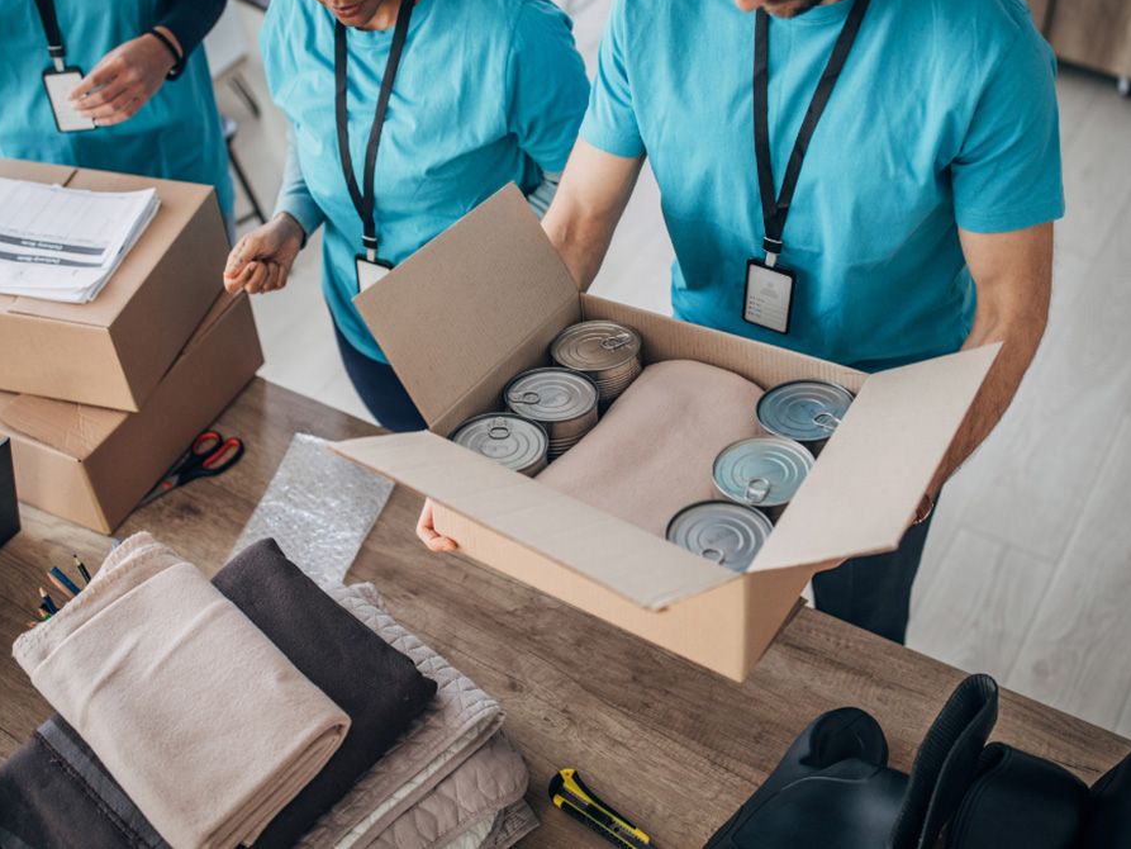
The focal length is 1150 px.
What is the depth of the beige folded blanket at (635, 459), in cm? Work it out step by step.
Edges: (602, 512), (739, 375)
True size parallel to the image plane ≈ 20.2 cm
Size in the image = √((739 - 602)² + (512 - 375)²) = 194 px
Distance = focal length · true size / size in the image = 1150 · 20.2 / 194 = 119.7 cm
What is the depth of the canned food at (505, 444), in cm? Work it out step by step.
Edges: (463, 423), (547, 463)
True size parallel to the image plane ≈ 9.8 cm
Size in the image = √((547 - 463)² + (463 - 423)²) = 93 px
Distance = focal length · true size / size in the image = 1150 · 9.8 / 93 = 121.2 cm
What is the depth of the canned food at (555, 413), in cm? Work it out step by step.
Edges: (518, 375), (575, 444)
True size parallel to the image plane ≈ 9.8 cm
Size in the image = √((575 - 518)² + (444 - 375)²) = 89 px
Distance = focal length · true size / size in the image = 1150 · 9.8 / 89 = 126.6 cm
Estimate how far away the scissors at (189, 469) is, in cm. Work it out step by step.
Edges: (144, 505), (218, 431)
True size parallel to the image plane ≈ 14.8 cm
Size in the image = √((218 - 144)² + (505 - 431)²) = 105 px
Distance = focal length · true size / size in the image = 1150 · 14.8 / 105 = 162.1 cm
